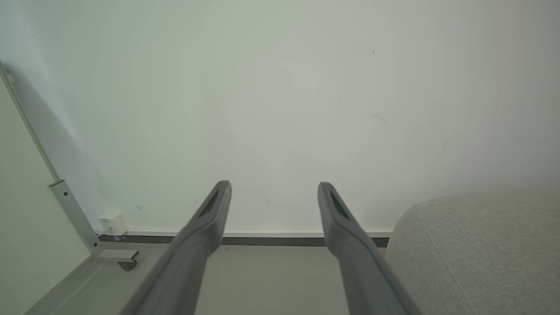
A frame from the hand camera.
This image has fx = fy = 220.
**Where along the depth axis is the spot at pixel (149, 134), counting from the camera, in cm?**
71.8

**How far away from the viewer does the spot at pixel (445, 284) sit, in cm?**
26.2

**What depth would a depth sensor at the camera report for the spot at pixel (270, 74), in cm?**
58.5

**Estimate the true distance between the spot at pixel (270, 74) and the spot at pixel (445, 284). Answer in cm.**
54.8

